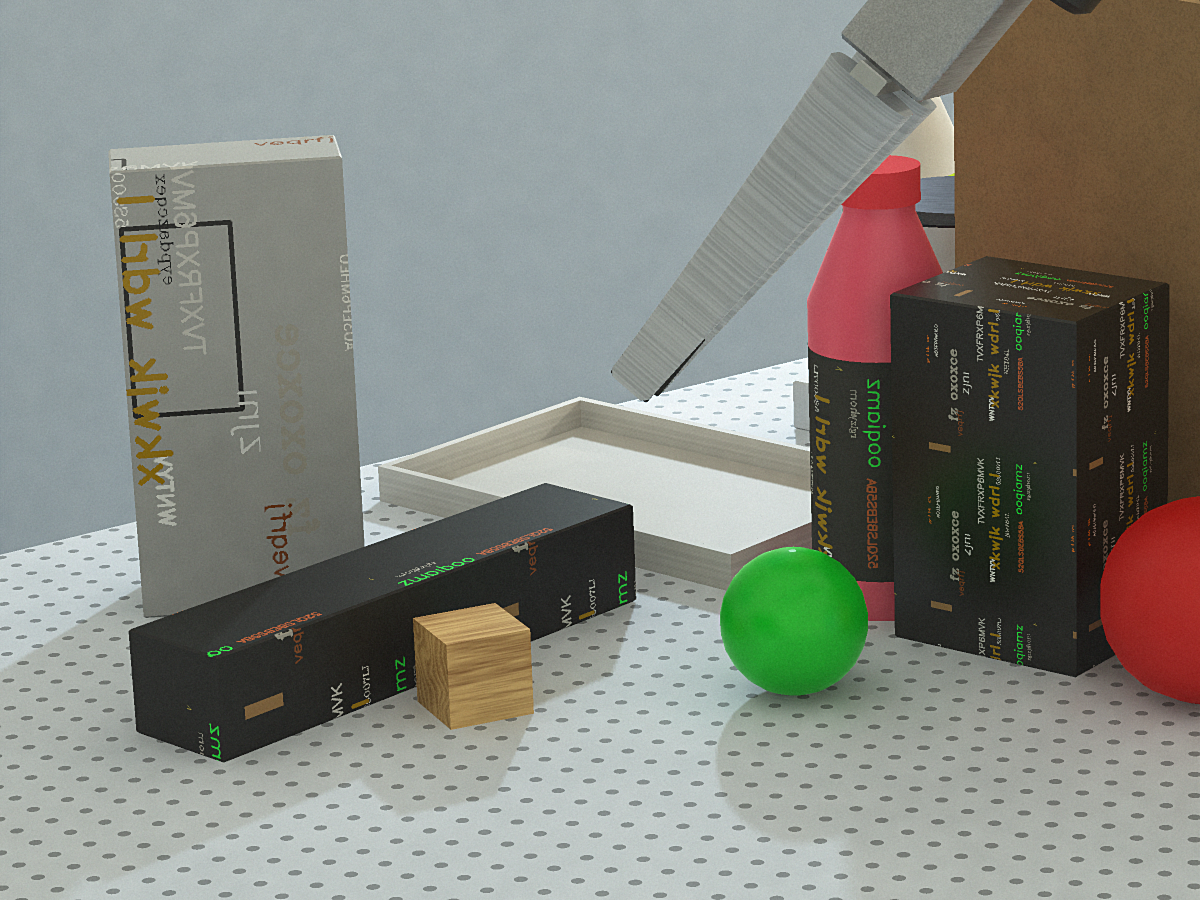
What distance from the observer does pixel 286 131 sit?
3.754m

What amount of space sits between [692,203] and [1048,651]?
251.9 centimetres

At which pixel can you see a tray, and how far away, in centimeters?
(636, 460), 154.6 centimeters

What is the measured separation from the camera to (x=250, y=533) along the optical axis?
1386 mm

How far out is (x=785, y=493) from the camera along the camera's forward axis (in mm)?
1496

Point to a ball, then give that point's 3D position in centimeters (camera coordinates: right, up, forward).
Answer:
(794, 621), at (6.6, -5.8, 126.1)

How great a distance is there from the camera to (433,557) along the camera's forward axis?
1.327 meters

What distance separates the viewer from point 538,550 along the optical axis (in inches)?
52.90

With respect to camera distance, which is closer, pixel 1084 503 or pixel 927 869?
pixel 927 869

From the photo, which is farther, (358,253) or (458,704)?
(358,253)

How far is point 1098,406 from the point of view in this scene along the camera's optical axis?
127.8 centimetres

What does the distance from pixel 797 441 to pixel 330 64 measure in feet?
7.298

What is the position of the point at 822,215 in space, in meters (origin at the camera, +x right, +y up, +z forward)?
(0.068, 0.072, 1.148)

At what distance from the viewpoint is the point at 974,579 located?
1.312m

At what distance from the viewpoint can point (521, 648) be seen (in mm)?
1273

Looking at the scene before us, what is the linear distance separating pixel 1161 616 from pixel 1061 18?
0.811 ft

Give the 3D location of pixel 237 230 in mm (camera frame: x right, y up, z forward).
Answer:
(-131, 79, 1352)

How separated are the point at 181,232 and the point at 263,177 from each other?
36 mm

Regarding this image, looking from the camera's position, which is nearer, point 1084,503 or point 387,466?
point 1084,503
